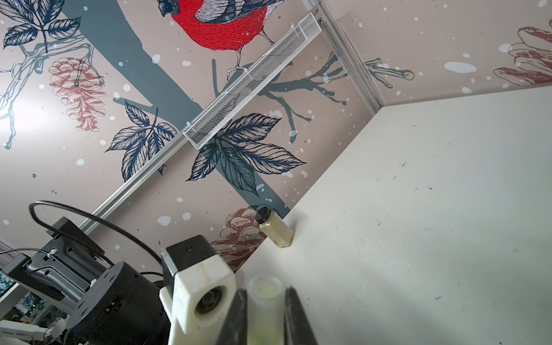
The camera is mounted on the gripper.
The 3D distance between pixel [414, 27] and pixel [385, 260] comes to 20.6 inches.
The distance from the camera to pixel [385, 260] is 16.2 inches.
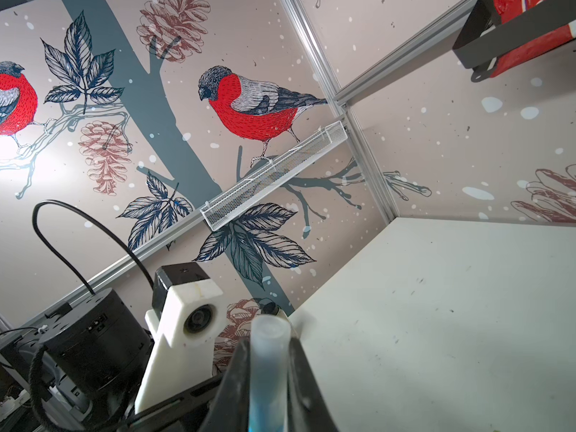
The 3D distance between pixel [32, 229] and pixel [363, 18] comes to 35.9 inches.
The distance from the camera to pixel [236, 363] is 3.1 inches.
